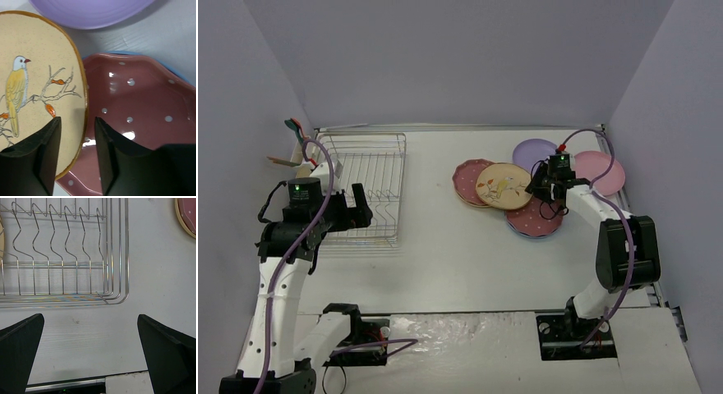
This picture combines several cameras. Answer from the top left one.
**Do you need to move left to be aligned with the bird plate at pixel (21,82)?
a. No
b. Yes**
b

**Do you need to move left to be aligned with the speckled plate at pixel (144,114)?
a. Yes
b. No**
b

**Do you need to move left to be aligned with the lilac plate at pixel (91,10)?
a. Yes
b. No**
b

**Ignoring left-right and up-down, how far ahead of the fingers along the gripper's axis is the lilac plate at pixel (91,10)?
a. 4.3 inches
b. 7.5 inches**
a

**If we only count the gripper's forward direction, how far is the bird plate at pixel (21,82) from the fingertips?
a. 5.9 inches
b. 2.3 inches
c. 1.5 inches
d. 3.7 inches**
b

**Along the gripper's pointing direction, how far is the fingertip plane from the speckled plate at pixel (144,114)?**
0.6 inches

